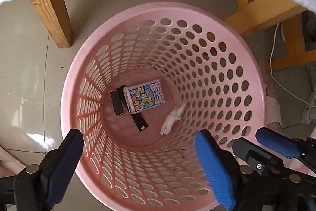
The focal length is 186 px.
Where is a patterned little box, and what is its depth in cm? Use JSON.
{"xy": [146, 96], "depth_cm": 36.4}
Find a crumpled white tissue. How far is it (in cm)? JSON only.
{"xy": [171, 120], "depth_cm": 38.8}
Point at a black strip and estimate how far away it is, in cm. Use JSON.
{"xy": [140, 122], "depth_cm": 38.0}
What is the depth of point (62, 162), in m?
0.08
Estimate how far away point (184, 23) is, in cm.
21.7
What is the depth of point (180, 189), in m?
0.22
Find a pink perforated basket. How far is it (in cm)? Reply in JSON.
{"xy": [67, 98], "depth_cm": 15.2}
